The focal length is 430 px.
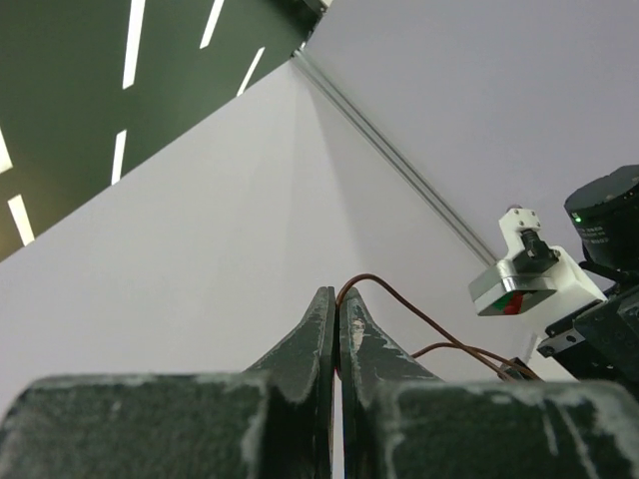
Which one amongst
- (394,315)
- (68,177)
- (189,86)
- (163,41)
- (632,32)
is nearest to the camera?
(632,32)

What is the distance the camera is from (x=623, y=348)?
240mm

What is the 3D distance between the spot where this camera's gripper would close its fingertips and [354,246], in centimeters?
80.4

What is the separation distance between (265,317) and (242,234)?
167mm

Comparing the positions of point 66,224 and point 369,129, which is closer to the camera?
point 66,224

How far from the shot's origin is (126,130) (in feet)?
8.377

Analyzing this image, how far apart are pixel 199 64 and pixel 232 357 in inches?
91.77

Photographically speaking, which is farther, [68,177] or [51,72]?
[68,177]

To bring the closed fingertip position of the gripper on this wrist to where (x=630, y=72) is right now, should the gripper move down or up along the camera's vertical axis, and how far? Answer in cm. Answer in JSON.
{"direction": "up", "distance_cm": 29.5}

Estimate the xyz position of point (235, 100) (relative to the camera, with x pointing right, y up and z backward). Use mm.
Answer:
(-180, 300, -940)

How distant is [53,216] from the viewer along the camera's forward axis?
2.582 meters

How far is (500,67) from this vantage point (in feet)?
2.605

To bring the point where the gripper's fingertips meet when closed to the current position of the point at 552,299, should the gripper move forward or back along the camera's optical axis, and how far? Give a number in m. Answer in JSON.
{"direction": "forward", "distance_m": 0.118}

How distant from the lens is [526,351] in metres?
1.077

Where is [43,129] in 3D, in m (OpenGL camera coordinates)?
(-1.324, 0.531, -2.140)

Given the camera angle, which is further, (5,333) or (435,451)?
(5,333)

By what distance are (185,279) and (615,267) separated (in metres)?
0.658

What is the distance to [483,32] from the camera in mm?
773

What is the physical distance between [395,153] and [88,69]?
1747mm

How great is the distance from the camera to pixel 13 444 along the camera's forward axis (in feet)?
0.105

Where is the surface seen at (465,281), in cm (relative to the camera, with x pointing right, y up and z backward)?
(36.7, -10.6, -105.9)

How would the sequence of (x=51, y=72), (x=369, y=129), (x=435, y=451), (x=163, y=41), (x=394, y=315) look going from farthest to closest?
1. (x=163, y=41)
2. (x=51, y=72)
3. (x=369, y=129)
4. (x=394, y=315)
5. (x=435, y=451)

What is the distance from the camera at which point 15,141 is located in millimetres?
2079

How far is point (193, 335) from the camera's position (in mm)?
750

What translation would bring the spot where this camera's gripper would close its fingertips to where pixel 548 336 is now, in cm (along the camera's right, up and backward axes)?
(15.3, -4.9, -14.2)

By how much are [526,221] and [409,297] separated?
2.413 feet

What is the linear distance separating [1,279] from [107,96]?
1.911 metres
